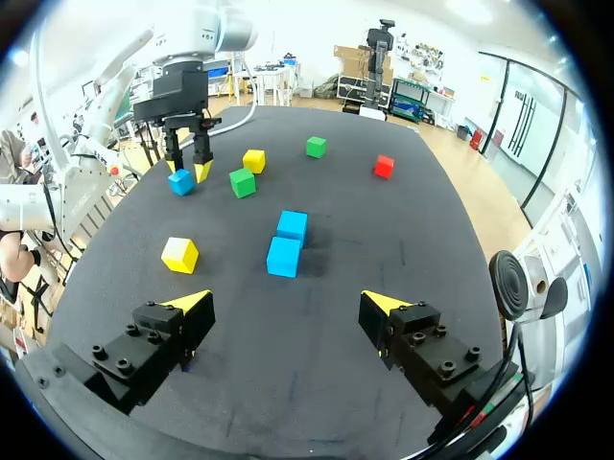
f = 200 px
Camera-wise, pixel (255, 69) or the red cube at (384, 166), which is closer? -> the red cube at (384, 166)
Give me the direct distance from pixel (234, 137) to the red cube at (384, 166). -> 339 millimetres
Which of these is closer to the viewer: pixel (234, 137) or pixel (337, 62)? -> pixel (234, 137)
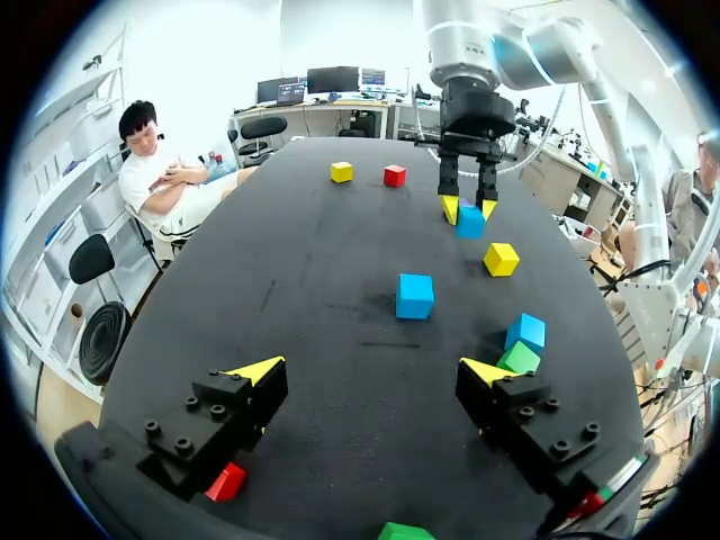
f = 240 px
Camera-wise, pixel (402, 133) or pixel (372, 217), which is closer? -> pixel (372, 217)
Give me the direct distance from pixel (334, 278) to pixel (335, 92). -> 2871 millimetres
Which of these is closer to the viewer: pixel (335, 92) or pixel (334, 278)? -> pixel (334, 278)
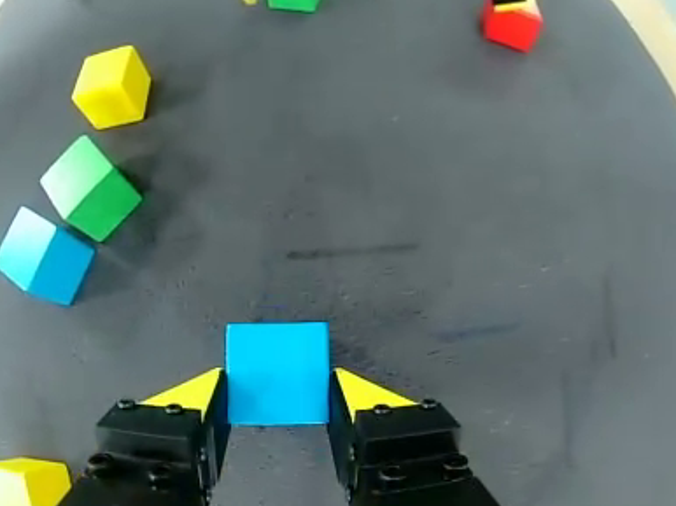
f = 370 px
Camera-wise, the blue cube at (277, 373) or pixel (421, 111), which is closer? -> the blue cube at (277, 373)
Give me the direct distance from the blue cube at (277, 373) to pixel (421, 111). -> 138 millimetres
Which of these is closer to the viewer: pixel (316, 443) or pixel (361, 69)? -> pixel (316, 443)
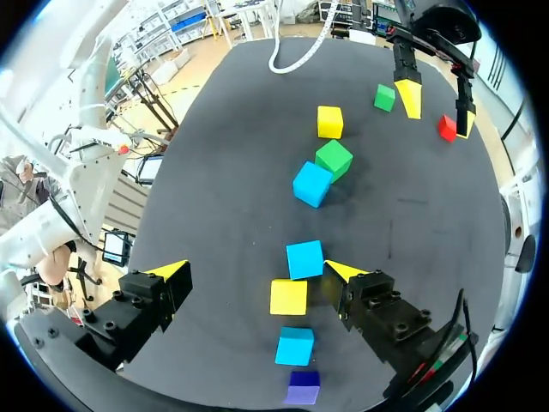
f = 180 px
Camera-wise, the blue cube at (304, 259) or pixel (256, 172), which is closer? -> the blue cube at (304, 259)
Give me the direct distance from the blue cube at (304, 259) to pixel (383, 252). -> 94 millimetres
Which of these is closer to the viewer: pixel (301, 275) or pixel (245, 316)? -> pixel (301, 275)
